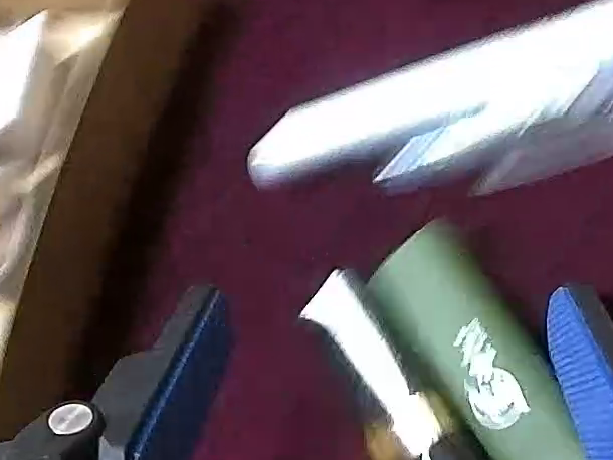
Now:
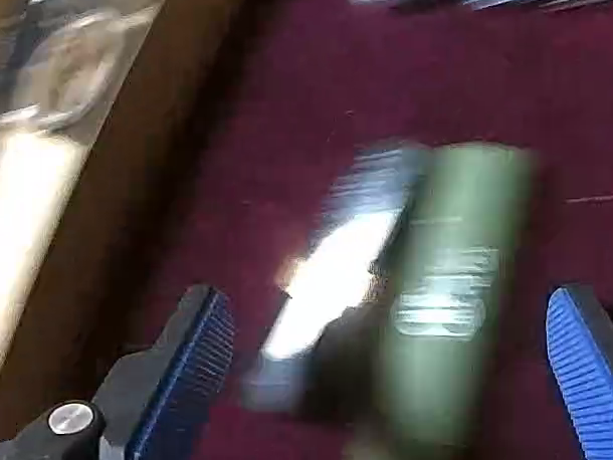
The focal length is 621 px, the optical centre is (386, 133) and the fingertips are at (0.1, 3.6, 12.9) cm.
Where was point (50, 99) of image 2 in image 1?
out of view
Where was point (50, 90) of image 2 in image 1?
out of view
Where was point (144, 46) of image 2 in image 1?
[53, 200]
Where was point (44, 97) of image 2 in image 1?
out of view
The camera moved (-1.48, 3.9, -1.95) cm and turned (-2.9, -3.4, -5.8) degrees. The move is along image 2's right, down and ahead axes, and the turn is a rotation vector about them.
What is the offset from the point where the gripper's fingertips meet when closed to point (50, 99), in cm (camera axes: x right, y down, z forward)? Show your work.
Same point in image 1: out of view, so can't triangulate
Estimated depth ≈ 23.6 cm
Right of the camera ≈ -14.3 cm
Down from the camera ≈ -1.4 cm
From the fingertips = (right, down, depth) - fingertips = (-14.3, -1.4, 23.6) - (0.1, 3.6, 12.9) = (-14.4, -5.0, 10.7) cm
Would closing now pinch that exact spot? no
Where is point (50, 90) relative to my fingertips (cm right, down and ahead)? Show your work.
Same point in image 1: out of view, so can't triangulate
Estimated depth ≈ 23.7 cm
Right of the camera ≈ -14.3 cm
Down from the camera ≈ -1.8 cm
From the fingertips = (right, down, depth) - fingertips = (-14.3, -1.8, 23.7) - (0.1, 3.6, 12.9) = (-14.4, -5.4, 10.8) cm
Would closing now pinch that exact spot? no
